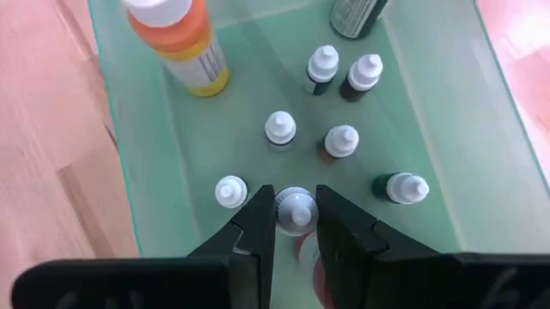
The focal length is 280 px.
Could you work out how the white cap located at <232, 191> must move to reach the tall orange bottle located at <170, 22>, in terms of the camera's left/right, up/down and forward/back? (Unit: millimetres) Count right and down and forward as positive.
[-20, -74, -37]
Is the white cap located at <232, 191> too wide to fit between gripper fingers that open to 30 mm?
no
